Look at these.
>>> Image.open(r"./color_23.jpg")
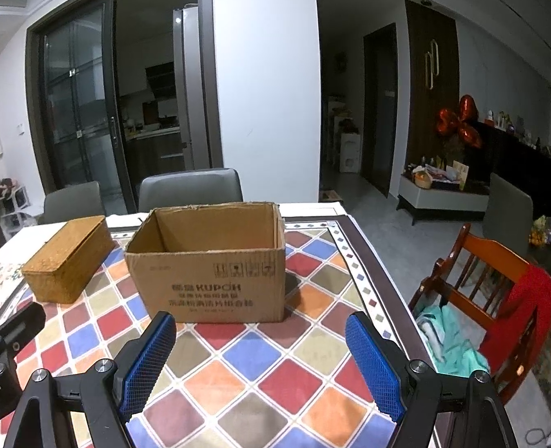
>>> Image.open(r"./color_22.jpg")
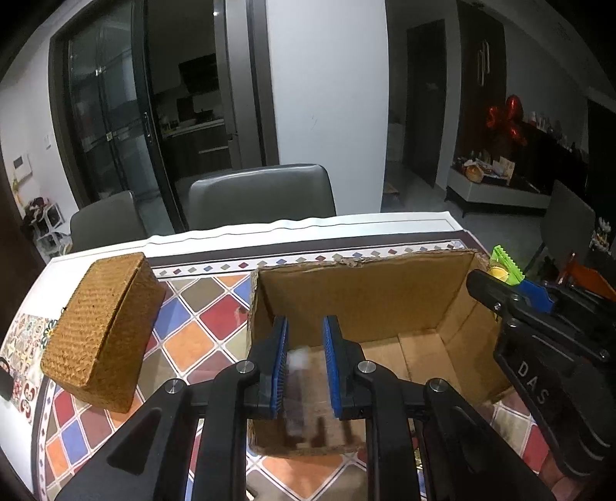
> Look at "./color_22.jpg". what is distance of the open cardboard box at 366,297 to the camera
approx. 0.23m
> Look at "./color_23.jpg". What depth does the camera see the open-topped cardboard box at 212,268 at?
approx. 0.33m
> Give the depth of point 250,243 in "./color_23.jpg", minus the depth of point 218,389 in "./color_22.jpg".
0.42m
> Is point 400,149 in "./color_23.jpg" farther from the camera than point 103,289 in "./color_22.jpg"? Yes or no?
yes
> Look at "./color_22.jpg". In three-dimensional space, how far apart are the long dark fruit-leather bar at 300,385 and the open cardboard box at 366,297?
approx. 0.13m
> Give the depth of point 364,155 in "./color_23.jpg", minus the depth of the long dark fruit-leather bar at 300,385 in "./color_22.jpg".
3.16m
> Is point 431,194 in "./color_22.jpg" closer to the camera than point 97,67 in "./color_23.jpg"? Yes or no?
no
